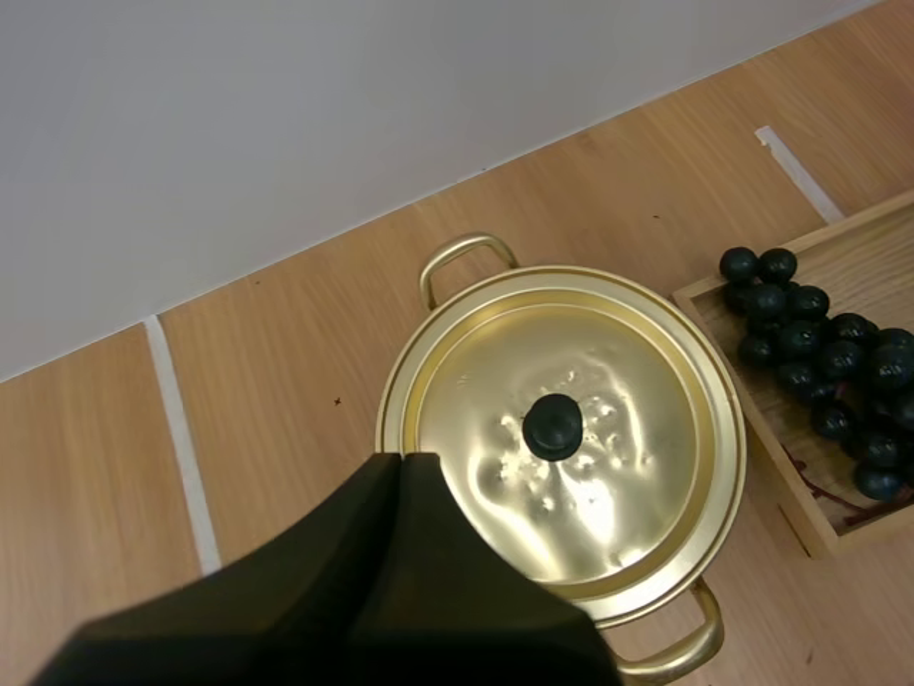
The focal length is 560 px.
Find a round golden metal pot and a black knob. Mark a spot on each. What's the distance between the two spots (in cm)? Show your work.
Round golden metal pot: at (617, 522), depth ≈ 24.8 cm
Black knob: at (553, 422), depth ≈ 23.8 cm
Difference in the image plane ≈ 5.5 cm
Depth difference = 24.8 - 23.8 = 1.0 cm
Total distance = √(difference in the image plane² + depth difference²) = √(5.5² + 1.0²) = 5.6 cm
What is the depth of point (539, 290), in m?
0.288
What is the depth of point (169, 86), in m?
0.252
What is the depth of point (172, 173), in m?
0.295
